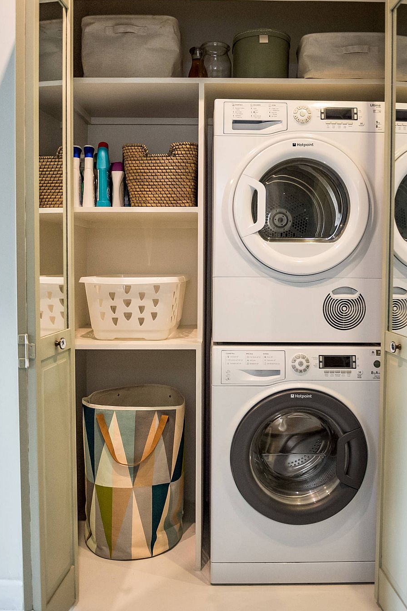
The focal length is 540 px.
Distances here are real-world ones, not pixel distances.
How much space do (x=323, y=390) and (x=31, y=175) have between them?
1.21 m

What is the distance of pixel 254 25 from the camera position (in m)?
2.49

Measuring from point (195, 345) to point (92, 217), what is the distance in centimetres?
74

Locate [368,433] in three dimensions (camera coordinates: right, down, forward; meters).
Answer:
(0.59, 0.46, 1.94)

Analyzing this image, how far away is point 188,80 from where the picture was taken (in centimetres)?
201

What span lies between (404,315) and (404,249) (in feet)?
0.69

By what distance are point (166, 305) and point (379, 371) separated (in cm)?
84

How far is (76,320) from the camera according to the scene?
243 cm

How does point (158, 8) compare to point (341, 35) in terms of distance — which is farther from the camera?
point (158, 8)

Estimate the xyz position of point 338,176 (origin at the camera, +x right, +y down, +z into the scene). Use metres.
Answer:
(0.48, -0.46, 1.89)

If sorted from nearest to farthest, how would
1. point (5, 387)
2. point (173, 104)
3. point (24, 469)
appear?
point (24, 469) < point (5, 387) < point (173, 104)

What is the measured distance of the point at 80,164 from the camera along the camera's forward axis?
2.15m

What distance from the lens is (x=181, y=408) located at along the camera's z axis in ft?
7.31

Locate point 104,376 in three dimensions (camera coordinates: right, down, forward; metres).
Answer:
(-0.48, 0.35, 2.66)

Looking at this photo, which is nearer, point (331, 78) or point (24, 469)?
point (24, 469)

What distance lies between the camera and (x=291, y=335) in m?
1.95

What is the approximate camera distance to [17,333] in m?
1.56

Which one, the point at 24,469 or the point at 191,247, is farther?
the point at 191,247

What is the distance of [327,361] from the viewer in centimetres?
194

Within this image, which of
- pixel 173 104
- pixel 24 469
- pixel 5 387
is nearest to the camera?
pixel 24 469

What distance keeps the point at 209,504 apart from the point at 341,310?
128 centimetres

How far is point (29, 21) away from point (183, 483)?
186 centimetres

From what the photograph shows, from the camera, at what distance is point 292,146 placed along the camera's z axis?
1.86 m
